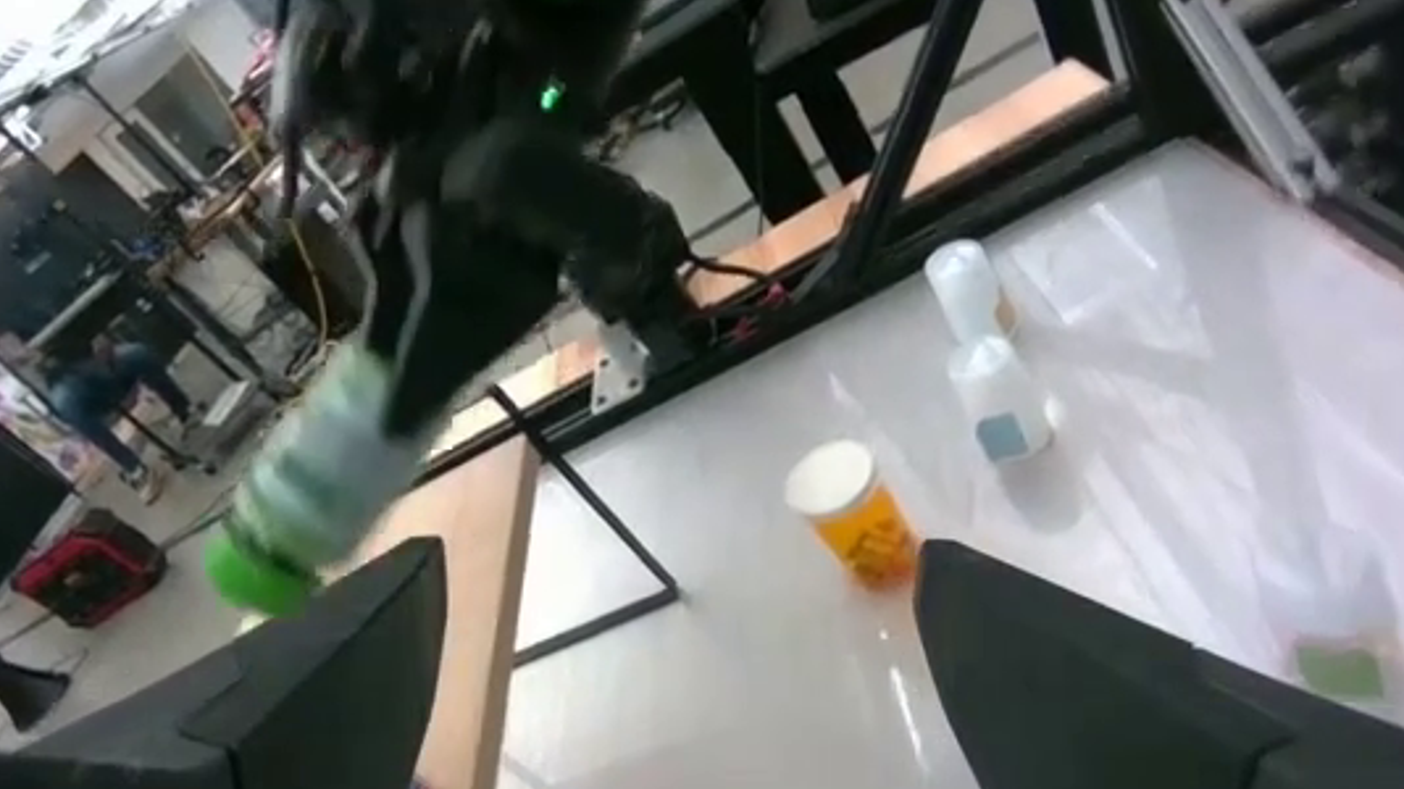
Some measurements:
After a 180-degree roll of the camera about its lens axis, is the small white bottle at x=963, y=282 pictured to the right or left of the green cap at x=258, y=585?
left
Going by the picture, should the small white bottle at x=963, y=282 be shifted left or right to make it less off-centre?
left
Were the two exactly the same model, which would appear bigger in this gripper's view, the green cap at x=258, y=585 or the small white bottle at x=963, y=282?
the green cap
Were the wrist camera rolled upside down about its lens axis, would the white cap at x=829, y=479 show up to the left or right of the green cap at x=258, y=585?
left
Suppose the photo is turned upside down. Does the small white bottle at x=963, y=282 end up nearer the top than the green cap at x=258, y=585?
no
